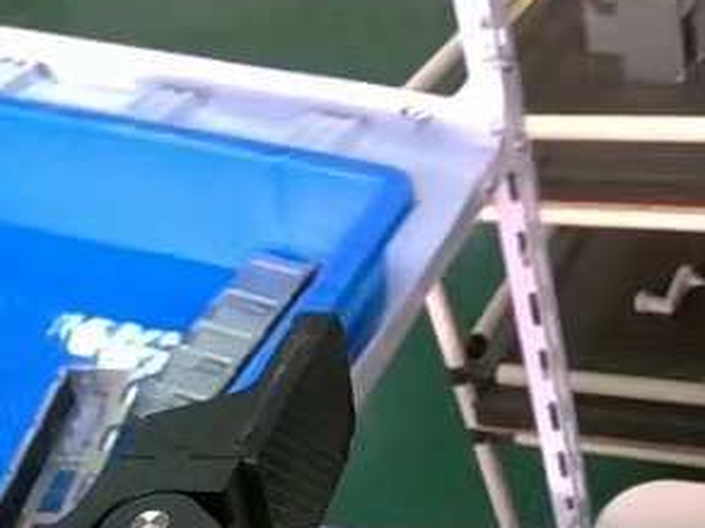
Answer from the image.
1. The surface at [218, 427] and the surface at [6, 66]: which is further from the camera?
The surface at [6, 66]
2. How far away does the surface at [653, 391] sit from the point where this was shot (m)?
1.344 meters
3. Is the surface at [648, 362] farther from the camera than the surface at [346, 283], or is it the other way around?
The surface at [648, 362]
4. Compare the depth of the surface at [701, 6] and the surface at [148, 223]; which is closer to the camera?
The surface at [148, 223]
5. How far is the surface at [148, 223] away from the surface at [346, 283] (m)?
0.169 meters
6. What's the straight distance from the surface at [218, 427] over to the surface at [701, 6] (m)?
1.315 meters
